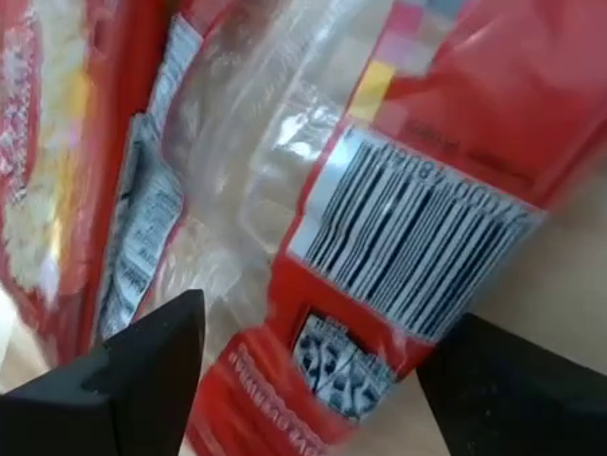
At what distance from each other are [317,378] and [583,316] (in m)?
0.053

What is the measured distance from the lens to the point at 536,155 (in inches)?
2.58

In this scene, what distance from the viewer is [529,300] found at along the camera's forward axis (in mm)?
92

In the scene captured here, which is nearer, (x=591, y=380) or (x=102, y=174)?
(x=591, y=380)

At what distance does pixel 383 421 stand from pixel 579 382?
0.052 m

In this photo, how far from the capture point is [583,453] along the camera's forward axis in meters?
0.057

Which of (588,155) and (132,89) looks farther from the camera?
(132,89)

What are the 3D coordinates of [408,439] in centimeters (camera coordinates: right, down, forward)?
(2.5, 5.0, 10.3)

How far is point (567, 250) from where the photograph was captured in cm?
8.9

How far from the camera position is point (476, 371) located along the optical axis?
0.259 feet

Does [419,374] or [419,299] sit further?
[419,374]

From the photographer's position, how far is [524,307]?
0.303 ft

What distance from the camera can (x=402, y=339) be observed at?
7.7cm

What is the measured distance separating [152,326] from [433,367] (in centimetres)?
5.9

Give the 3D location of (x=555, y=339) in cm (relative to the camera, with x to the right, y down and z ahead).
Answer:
(5.0, 2.2, 8.9)

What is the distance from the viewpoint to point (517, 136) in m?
0.066

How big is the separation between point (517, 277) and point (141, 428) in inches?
3.05

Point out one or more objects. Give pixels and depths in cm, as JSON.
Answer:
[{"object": "barcoded packet", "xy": [411, 245], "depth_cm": 7.4}]
